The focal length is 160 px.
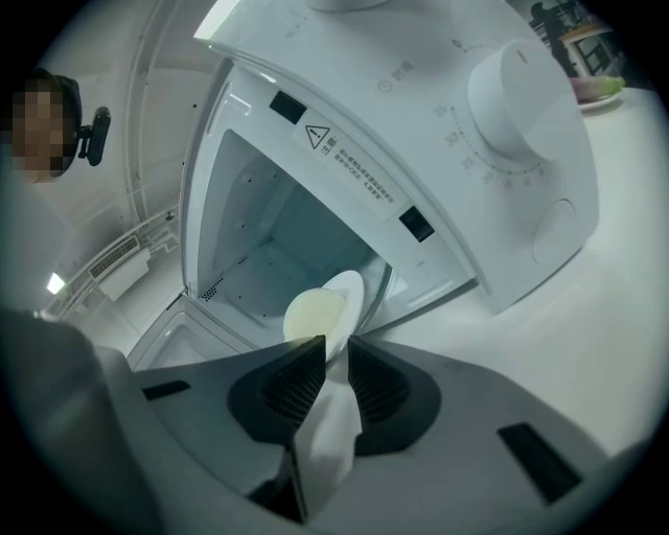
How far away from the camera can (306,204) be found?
1.176 feet

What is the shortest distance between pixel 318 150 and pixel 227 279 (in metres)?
0.31

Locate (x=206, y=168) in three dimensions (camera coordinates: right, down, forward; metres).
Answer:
(-0.102, -0.071, 0.094)

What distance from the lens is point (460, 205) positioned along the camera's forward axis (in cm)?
4.9

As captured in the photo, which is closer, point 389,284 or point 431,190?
point 431,190

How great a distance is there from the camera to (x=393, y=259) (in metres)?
0.10

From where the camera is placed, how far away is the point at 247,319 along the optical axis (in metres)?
0.27

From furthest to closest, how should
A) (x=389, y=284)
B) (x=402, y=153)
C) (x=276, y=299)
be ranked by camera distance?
(x=276, y=299) > (x=389, y=284) > (x=402, y=153)

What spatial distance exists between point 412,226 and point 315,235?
13.07 inches

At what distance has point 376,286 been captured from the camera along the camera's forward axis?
0.477 feet

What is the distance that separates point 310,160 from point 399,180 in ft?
0.17

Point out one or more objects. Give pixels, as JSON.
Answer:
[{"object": "plate", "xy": [352, 297]}]

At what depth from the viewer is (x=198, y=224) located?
0.418 ft

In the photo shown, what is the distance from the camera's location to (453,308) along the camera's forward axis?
0.378ft

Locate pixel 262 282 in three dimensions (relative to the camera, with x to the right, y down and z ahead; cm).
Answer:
(-17.3, 5.8, 35.3)

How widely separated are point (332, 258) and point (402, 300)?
309 millimetres

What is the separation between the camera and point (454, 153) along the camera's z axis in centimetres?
3.9

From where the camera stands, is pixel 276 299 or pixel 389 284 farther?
pixel 276 299
